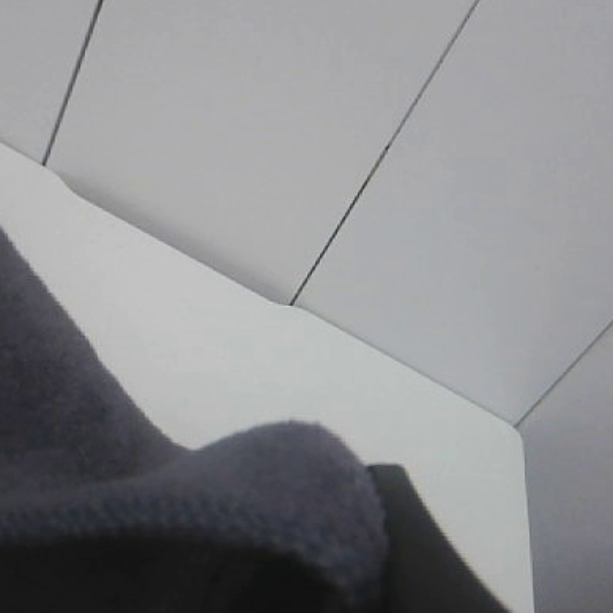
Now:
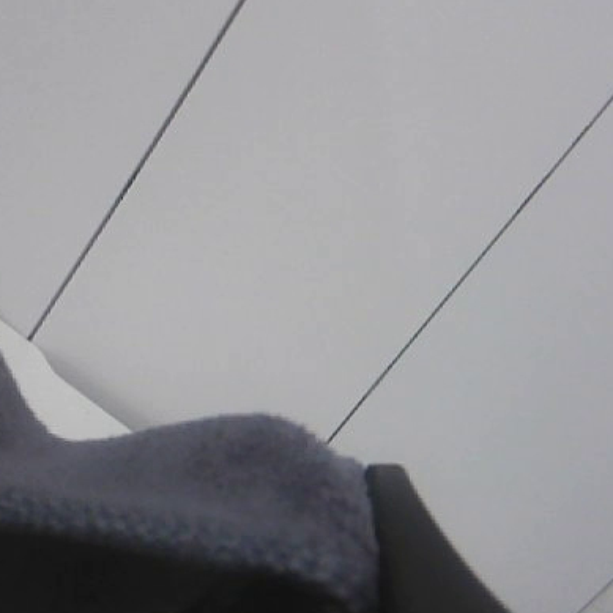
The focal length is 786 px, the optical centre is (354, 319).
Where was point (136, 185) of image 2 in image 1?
out of view
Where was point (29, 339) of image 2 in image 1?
[43, 164]
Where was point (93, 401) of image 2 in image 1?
[116, 214]
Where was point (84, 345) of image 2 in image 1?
[96, 162]
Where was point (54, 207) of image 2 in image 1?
[36, 25]
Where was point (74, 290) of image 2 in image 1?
[75, 109]
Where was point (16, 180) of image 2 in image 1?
out of view
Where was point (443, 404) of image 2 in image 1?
[443, 174]
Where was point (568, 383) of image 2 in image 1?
[562, 136]
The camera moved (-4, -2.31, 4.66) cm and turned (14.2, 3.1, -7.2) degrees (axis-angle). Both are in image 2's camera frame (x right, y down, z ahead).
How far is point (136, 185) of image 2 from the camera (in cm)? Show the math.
Match in image 1: out of view, so can't triangulate
Depth by eye ≈ 85.1 cm
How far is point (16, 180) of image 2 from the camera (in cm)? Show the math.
Match in image 1: out of view, so can't triangulate
Depth by eye ≈ 87.0 cm
